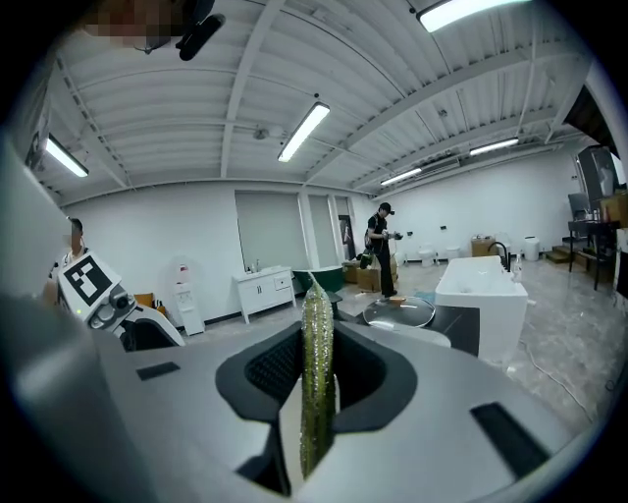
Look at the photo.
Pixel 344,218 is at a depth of 4.77 m.
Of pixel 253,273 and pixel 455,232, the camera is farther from pixel 455,232.
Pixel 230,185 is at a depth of 2.73 m.
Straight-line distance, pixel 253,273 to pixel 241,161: 2.18 m.
